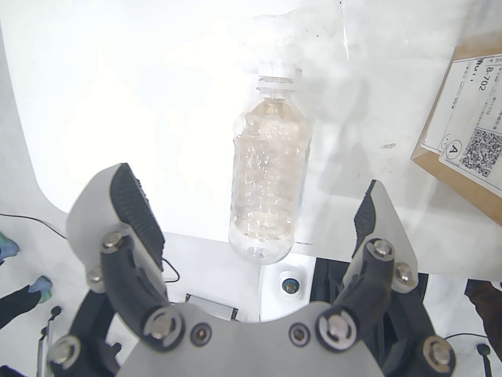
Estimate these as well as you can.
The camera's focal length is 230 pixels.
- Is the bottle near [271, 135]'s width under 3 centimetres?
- No
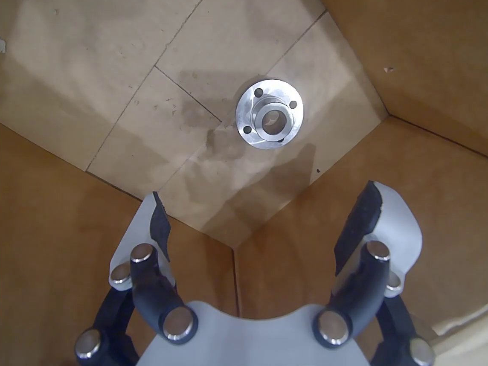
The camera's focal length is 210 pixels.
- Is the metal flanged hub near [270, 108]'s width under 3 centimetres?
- No
